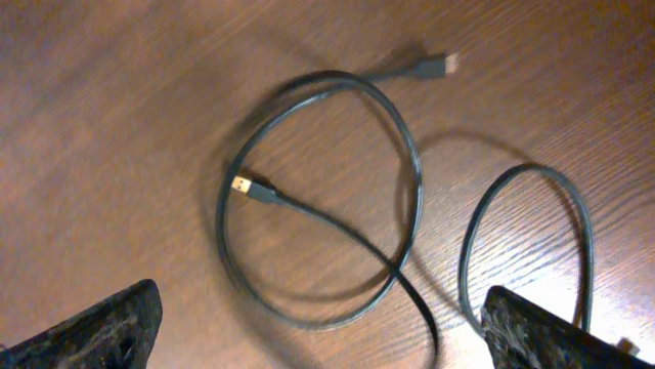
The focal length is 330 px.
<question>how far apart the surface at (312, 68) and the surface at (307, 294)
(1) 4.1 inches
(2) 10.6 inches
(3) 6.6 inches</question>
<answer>3</answer>
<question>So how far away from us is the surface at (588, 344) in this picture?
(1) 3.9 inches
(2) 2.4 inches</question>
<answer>2</answer>
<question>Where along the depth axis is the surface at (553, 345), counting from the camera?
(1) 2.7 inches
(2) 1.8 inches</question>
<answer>1</answer>
